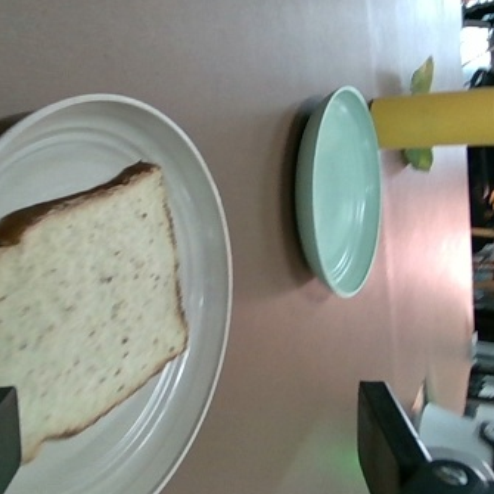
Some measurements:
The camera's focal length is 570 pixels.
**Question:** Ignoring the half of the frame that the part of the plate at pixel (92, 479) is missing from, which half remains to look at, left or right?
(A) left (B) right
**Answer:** A

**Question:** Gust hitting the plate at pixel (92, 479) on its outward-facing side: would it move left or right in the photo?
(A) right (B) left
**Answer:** A

